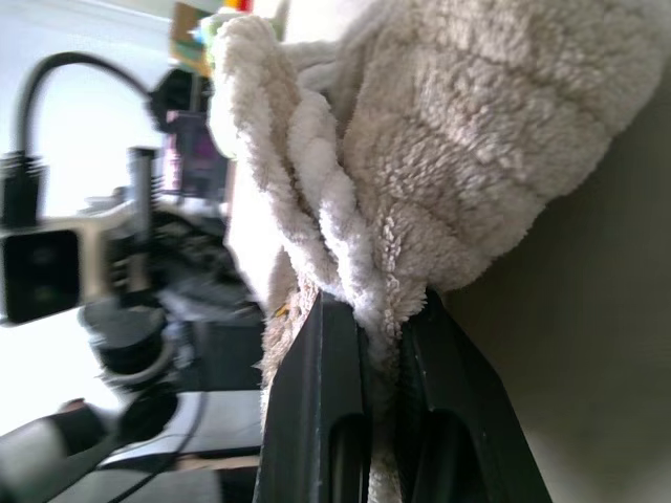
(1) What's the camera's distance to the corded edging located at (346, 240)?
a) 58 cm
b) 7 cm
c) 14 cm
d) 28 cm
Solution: b
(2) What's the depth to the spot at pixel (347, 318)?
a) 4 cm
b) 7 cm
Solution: b
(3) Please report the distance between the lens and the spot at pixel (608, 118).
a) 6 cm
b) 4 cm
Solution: a
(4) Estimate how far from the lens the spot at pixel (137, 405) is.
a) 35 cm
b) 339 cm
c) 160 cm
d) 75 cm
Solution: a
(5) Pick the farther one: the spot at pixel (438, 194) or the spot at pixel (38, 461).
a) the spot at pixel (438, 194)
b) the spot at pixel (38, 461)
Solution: b
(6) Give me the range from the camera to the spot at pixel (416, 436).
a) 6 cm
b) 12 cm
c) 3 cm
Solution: a
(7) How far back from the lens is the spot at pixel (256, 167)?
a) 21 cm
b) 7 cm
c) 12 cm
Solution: b
